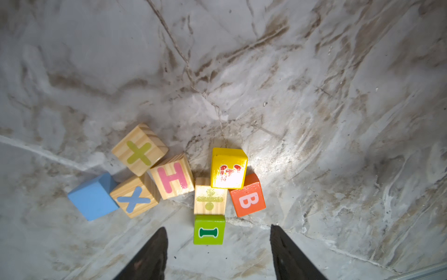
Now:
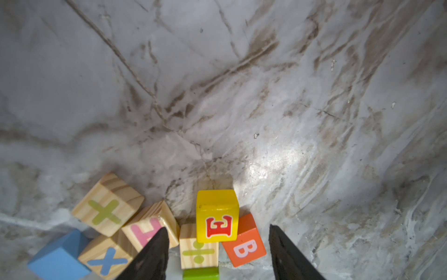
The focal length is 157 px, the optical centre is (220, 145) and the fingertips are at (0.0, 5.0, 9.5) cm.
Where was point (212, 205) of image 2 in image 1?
[226, 156]
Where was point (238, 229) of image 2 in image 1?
[244, 182]
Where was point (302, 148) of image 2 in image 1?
[301, 119]
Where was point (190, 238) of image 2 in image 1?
[204, 186]
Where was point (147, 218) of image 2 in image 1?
[171, 162]
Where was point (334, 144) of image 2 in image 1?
[327, 118]
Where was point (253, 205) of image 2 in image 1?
[257, 166]
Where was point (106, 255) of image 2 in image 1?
[133, 193]
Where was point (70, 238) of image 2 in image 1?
[104, 177]
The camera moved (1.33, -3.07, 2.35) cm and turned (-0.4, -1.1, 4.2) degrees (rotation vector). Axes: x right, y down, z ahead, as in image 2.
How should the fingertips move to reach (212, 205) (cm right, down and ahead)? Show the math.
In image 1: (226, 156)
Lens distortion: small
Corrected for the turn = (226, 156) rotated by (0.4, 1.1, -4.2) degrees = (230, 154)
Shift in y = 154 − 205 = -51 px
Pixels from centre = 154 − 145 = 9 px
Depth = (focal length × move down − pixels from centre × move ahead) ÷ shift = (157 × (-3.07) − 9 × 2.35) ÷ (-51) = (-481.99 − 21.15) ÷ (-51) = -503.14 ÷ (-51) = 9.9 cm
Right of the camera ≈ -0.5 cm
Down from the camera ≈ 3.5 cm
Offset = (right, down, depth) − fingertips = (-0.5, 3.5, 9.9) − (0.0, 5.0, 9.5) = (-0.5, -1.5, 0.4) cm
Between the fingers? maybe
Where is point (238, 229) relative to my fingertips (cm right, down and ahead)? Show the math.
In image 1: (244, 182)
Lens distortion: small
Corrected for the turn = (244, 182) rotated by (0.4, 1.1, -4.2) degrees = (250, 179)
Shift in y = 179 − 229 = -50 px
Pixels from centre = 179 − 145 = 34 px
Depth = (focal length × move down − pixels from centre × move ahead) ÷ shift = (157 × (-3.07) − 34 × 2.35) ÷ (-50) = (-481.99 − 79.9) ÷ (-50) = -561.89 ÷ (-50) = 11.2 cm
Right of the camera ≈ 1.3 cm
Down from the camera ≈ 5.6 cm
Offset = (right, down, depth) − fingertips = (1.3, 5.6, 11.2) − (0.0, 5.0, 9.5) = (1.3, 0.6, 1.7) cm
Between the fingers? maybe
